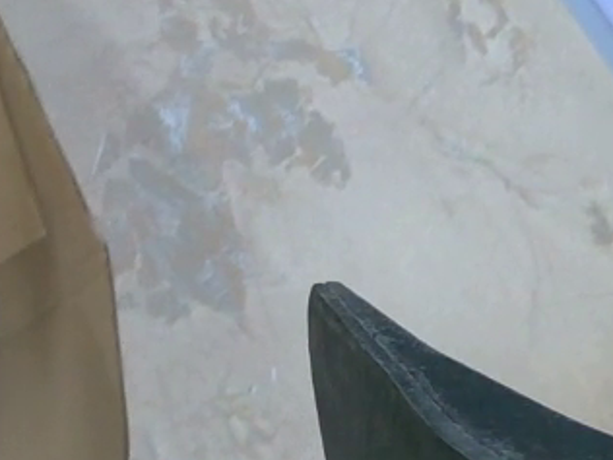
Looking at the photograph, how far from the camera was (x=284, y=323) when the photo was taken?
15.09 inches

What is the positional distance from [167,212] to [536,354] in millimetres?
198

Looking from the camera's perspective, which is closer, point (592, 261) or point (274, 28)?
point (274, 28)

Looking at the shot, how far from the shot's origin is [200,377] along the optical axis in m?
0.361

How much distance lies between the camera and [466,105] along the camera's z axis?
453 millimetres

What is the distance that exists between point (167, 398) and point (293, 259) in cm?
8.7

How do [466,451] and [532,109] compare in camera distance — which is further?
[532,109]

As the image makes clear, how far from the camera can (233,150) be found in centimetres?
38.9

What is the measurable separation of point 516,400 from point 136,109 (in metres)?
0.302

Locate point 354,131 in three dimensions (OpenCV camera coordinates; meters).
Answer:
(0.021, -0.048, 0.420)

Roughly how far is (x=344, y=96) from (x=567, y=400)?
0.185 metres

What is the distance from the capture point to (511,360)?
43.3 cm

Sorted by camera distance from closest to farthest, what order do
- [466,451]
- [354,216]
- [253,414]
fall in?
[466,451], [253,414], [354,216]

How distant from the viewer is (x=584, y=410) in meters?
0.446

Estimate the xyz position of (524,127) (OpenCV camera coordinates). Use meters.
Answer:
(0.111, -0.054, 0.466)

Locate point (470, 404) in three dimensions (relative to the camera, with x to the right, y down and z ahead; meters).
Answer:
(0.017, 0.019, 0.095)

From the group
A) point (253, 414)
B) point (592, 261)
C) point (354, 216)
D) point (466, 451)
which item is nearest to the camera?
point (466, 451)

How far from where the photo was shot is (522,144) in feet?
1.522

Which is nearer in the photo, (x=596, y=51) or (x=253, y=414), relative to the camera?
(x=253, y=414)

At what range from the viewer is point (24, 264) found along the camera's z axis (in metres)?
0.189

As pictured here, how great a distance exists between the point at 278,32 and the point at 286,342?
15.0 centimetres

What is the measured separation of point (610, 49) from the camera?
51.4cm

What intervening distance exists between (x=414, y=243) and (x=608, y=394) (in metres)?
0.128
